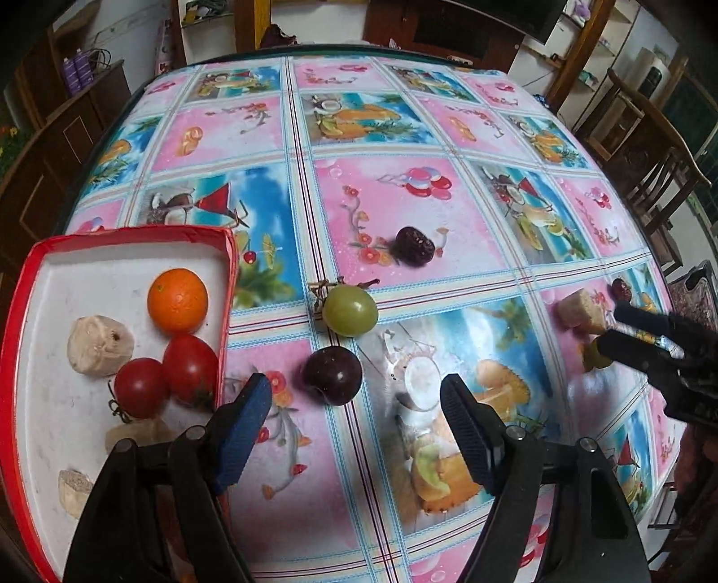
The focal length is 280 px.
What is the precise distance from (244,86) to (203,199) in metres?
0.224

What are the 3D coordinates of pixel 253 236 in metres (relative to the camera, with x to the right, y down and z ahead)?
(-0.066, -0.043, 0.166)

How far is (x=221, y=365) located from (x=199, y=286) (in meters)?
0.044

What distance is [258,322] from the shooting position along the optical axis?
0.146m

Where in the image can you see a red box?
[27,314]

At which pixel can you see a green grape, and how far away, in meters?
(350,310), 0.132 meters

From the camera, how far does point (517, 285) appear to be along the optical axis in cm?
17.8

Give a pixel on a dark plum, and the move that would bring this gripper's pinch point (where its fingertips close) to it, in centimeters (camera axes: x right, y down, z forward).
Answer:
(332,375), offset (-1.0, -0.3, -1.2)

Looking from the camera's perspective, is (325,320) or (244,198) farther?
(244,198)

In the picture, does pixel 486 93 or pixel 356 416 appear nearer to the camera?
pixel 356 416

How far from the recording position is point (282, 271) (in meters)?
0.159

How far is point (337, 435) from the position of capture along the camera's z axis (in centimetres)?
12.8

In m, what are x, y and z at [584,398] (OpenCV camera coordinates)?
(0.175, 0.073, 0.149)

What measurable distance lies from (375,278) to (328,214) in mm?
59

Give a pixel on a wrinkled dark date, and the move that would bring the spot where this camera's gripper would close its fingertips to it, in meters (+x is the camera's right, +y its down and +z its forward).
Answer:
(414, 254), offset (0.035, -0.065, 0.033)

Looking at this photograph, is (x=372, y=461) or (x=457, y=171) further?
(x=457, y=171)

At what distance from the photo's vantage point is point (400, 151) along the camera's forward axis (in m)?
0.219

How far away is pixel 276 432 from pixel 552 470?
0.121 meters

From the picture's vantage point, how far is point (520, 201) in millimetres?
220

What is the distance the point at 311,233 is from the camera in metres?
0.171

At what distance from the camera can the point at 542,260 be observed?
19.3cm

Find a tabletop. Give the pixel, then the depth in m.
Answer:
[449,135], 0.246 m
